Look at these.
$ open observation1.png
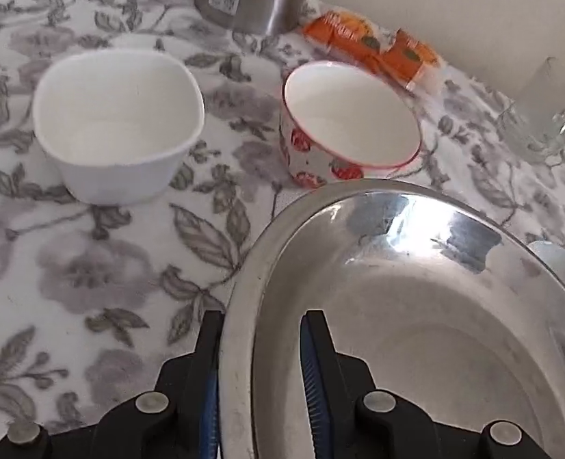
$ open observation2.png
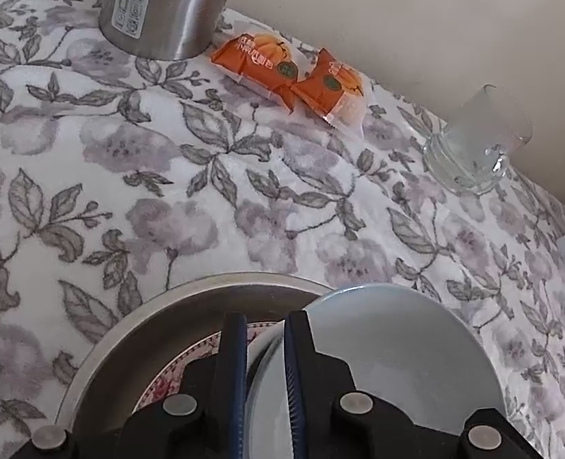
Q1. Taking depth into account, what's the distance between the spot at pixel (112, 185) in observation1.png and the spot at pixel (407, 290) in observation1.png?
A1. Roughly 17.8 cm in a straight line.

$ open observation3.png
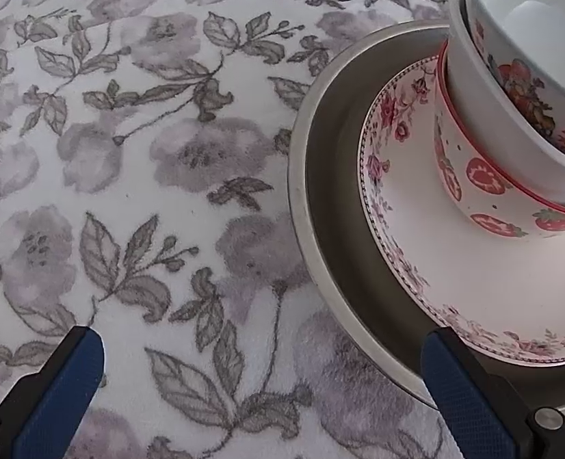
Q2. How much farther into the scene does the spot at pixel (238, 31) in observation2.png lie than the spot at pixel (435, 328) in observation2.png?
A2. The gap is 29.7 cm.

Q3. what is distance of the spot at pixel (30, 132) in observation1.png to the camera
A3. Around 27.9 cm.

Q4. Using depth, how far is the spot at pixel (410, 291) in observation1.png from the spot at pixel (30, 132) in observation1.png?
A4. Estimated: 29.1 cm.

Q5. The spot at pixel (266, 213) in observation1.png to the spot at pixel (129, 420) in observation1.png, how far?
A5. roughly 23.7 cm

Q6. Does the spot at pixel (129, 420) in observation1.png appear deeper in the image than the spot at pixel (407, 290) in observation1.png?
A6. No

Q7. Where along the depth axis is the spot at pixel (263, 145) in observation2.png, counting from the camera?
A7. Estimated at 36.5 cm.

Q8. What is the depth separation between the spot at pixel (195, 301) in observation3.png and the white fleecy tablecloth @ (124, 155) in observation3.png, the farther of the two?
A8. The white fleecy tablecloth @ (124, 155) in observation3.png is farther by 3.8 cm.

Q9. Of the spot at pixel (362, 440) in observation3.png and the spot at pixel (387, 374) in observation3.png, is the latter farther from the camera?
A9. No

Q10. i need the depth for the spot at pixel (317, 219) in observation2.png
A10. The spot at pixel (317, 219) in observation2.png sits about 36.0 cm away.

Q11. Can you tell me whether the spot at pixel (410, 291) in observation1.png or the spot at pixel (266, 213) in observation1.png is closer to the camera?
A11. The spot at pixel (410, 291) in observation1.png sits closer.

